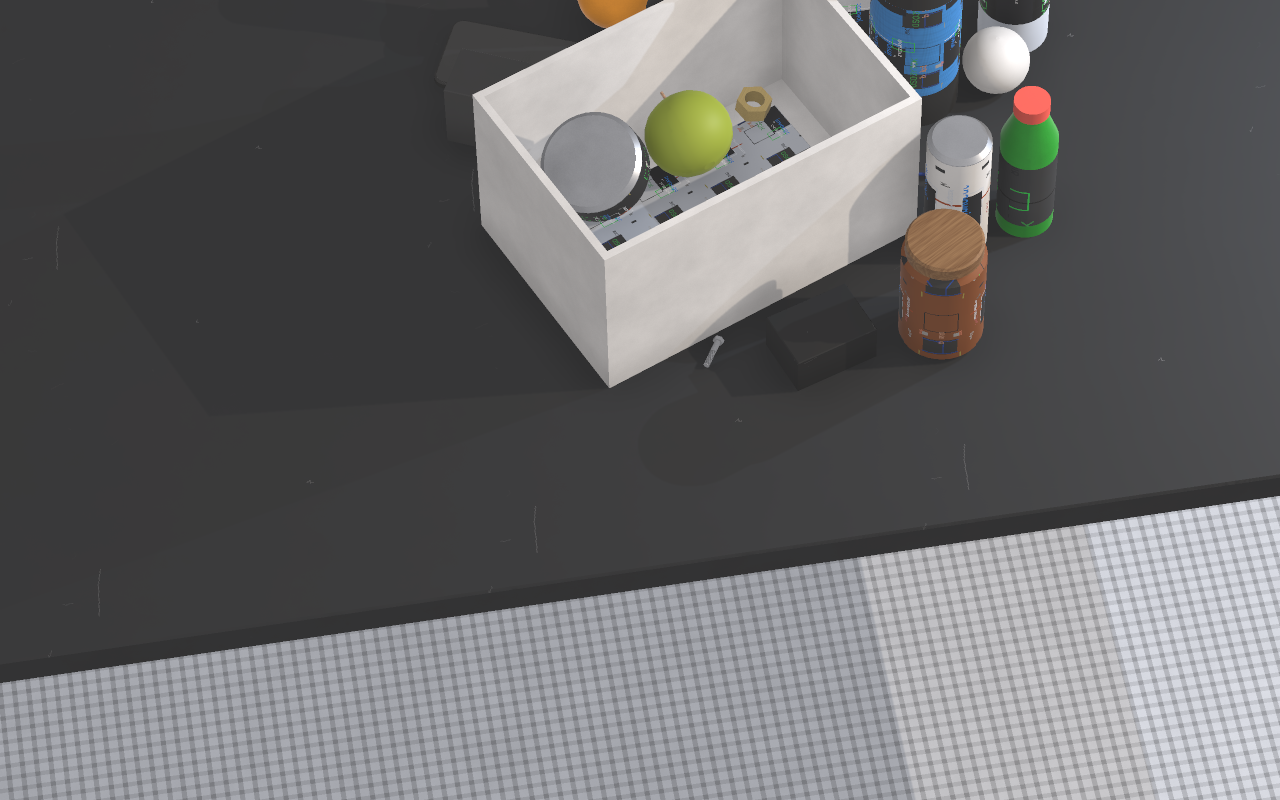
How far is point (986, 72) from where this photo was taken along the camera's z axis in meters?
4.23

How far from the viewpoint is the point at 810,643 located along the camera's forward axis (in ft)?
15.54

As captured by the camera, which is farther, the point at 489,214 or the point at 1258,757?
the point at 1258,757

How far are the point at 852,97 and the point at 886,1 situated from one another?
0.09 m

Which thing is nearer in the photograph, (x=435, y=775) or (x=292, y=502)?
(x=292, y=502)

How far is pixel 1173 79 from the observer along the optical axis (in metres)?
4.27

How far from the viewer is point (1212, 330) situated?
4.12 meters

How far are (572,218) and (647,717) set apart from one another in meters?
0.84

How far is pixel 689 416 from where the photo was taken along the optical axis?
13.371 ft

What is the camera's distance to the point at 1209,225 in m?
4.18

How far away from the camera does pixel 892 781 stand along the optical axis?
464.5 cm

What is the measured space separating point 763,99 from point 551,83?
18.4 centimetres

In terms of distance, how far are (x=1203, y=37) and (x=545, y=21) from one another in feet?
1.84

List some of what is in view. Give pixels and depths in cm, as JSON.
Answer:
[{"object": "bottle", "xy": [1027, 165], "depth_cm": 409.9}, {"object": "can", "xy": [597, 165], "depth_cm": 407.0}]

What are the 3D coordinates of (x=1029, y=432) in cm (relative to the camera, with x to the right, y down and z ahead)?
(31.3, 2.6, 406.0)

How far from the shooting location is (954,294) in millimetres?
4028

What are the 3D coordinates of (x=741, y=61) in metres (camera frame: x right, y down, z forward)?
(0.085, -0.283, 4.224)

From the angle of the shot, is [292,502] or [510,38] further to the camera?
[510,38]
